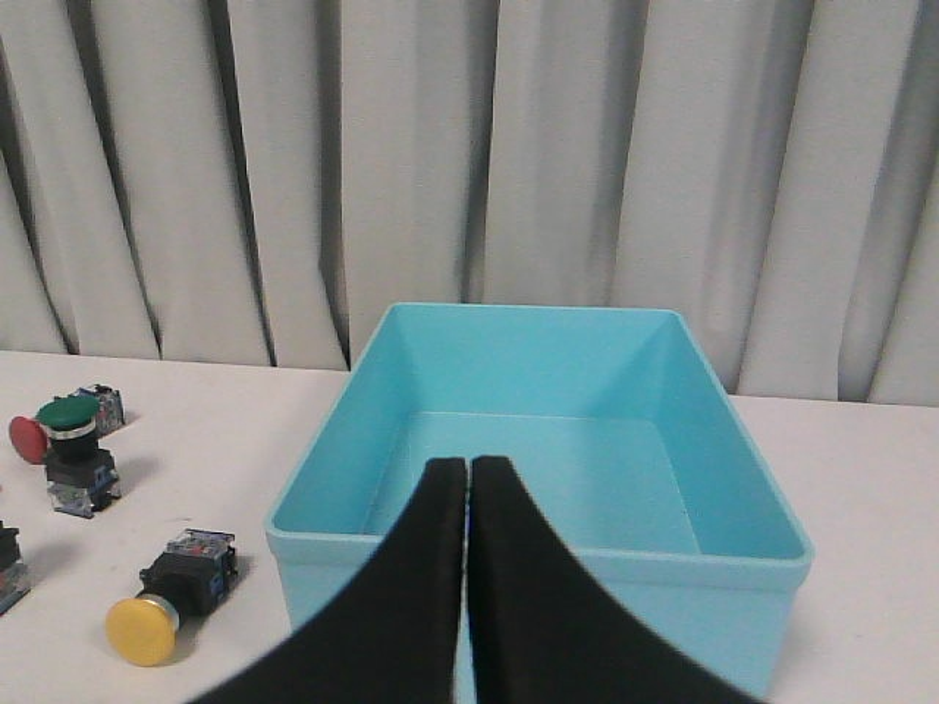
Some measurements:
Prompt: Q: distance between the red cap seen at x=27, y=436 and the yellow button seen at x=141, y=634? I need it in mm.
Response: About 238 mm apart.

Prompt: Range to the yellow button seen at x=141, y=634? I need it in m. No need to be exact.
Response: Maybe 0.37 m.

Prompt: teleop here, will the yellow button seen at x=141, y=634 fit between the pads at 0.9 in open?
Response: nope

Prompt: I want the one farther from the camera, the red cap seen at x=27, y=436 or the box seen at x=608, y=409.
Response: That's the box.

